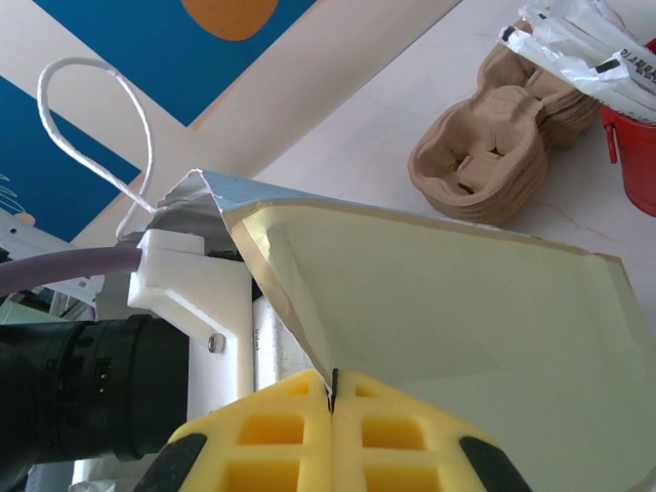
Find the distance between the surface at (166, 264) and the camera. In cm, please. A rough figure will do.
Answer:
Approx. 10 cm.
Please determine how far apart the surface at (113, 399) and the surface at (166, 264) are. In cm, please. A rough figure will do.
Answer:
Approx. 8 cm.
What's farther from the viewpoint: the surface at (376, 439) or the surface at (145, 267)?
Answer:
The surface at (145, 267).
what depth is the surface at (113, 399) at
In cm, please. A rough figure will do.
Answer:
Approx. 15 cm.
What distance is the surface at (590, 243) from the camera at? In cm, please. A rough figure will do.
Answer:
Approx. 35 cm.
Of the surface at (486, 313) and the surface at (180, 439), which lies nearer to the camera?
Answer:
The surface at (180, 439).
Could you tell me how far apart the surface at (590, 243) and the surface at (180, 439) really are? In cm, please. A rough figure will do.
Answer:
Approx. 39 cm.
